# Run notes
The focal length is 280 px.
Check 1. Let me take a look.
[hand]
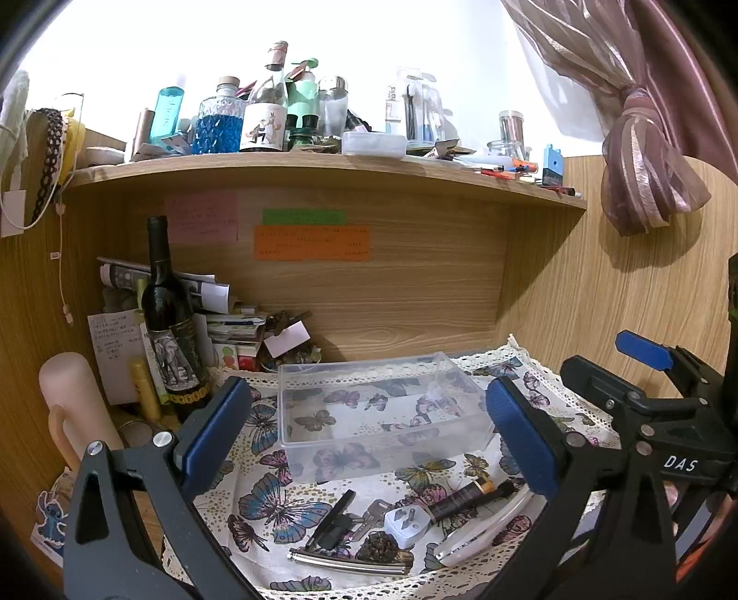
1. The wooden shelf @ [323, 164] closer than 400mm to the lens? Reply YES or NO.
YES.
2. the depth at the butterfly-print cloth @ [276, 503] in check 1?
229mm.
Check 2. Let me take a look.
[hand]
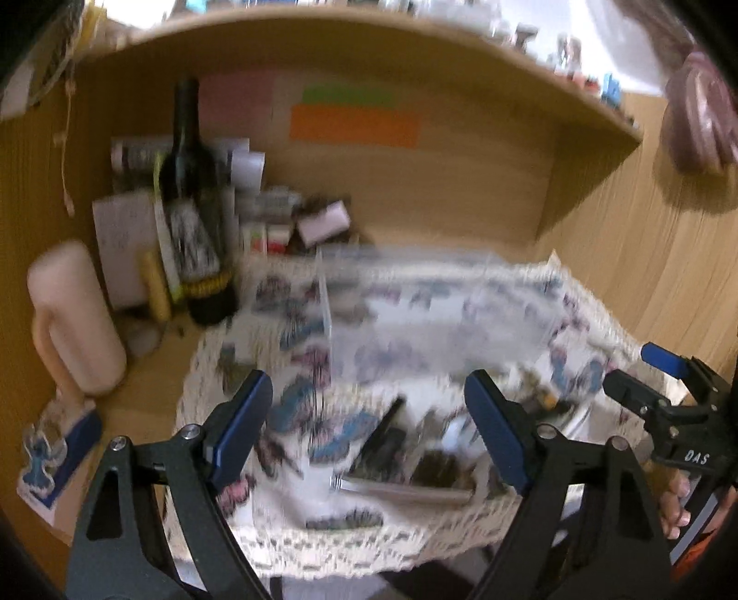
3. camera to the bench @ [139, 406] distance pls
196mm.
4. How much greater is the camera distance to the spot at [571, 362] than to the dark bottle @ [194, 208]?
72mm.
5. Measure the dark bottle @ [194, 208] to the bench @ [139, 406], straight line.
208mm.
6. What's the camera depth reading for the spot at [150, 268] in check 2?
269mm.
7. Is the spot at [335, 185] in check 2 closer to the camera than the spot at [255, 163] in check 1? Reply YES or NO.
NO.
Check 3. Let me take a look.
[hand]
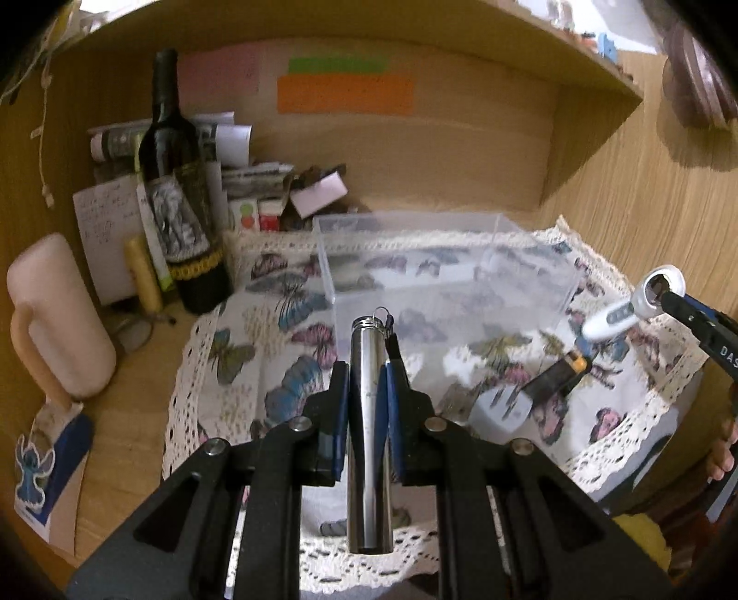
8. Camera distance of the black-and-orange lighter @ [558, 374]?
192mm.
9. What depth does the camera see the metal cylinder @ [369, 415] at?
96mm.
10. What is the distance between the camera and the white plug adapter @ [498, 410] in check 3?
165mm.
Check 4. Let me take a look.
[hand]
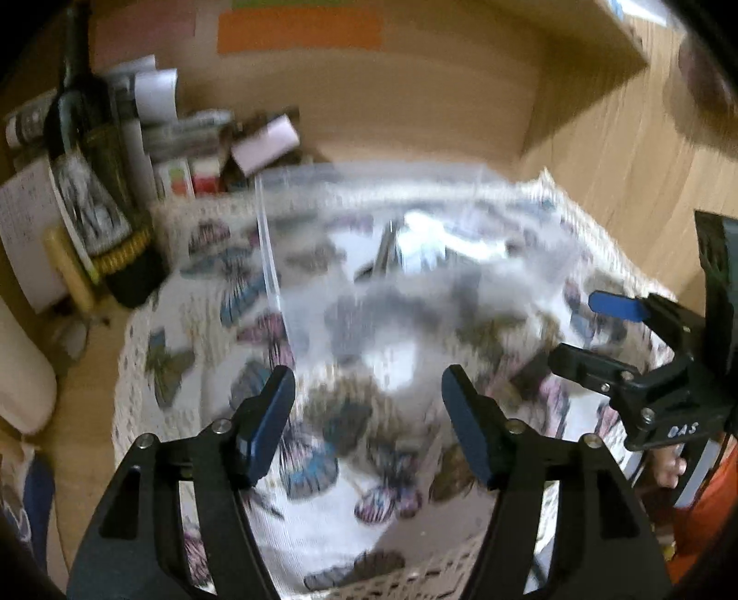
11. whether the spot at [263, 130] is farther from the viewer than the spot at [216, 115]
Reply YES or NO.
YES.
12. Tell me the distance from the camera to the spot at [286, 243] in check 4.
267mm.
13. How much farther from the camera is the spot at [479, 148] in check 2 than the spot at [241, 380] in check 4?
267mm.
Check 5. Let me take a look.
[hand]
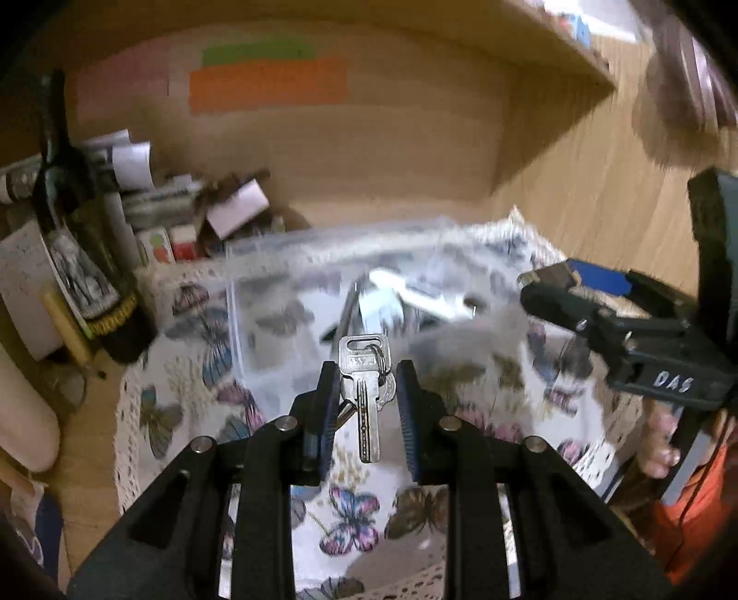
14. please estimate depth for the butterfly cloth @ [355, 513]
145mm.
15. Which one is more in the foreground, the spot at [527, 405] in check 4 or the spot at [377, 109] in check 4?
The spot at [527, 405] in check 4.
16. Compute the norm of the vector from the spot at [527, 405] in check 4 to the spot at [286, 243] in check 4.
254mm.
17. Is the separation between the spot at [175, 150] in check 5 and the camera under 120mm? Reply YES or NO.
NO.
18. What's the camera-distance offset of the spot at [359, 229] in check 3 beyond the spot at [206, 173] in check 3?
85mm.
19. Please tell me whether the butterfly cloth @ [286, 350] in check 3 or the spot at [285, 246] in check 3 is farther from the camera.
The spot at [285, 246] in check 3.
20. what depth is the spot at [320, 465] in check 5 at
67mm.
